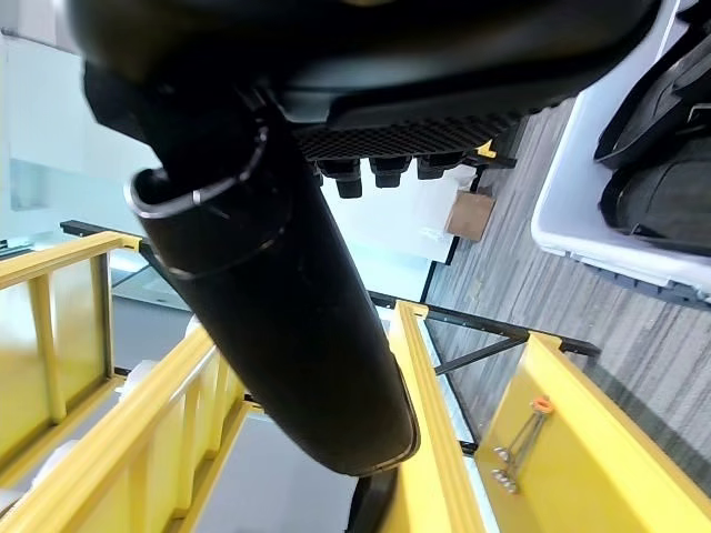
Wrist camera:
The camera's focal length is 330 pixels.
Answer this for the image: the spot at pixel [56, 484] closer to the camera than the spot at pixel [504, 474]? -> Yes.
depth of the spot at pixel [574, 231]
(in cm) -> Approx. 46.8 centimeters.
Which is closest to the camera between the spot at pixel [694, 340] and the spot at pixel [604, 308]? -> The spot at pixel [694, 340].
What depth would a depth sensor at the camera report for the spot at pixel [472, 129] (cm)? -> Approx. 6.3 centimeters.
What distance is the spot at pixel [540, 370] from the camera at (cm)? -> Approx. 80.8 centimeters.
